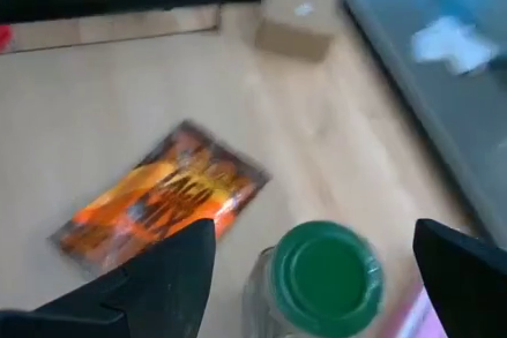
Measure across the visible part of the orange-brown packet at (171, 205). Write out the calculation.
Real size ≈ 12.2 cm
Endpoints: (94, 272), (233, 153)
Size in pixels = √((233 - 94)² + (272 - 153)²) = 183 px
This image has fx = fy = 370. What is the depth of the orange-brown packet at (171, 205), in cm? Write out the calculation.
Depth = focal length × real size / size in pixels = 370 × 12.2 / 183 = 24.7 cm
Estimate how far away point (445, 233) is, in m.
0.092
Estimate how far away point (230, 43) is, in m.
0.552
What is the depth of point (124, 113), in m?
0.281
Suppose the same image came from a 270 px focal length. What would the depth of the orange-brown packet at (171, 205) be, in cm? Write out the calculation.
Depth = focal length × real size / size in pixels = 270 × 12.2 / 183 = 18.0 cm
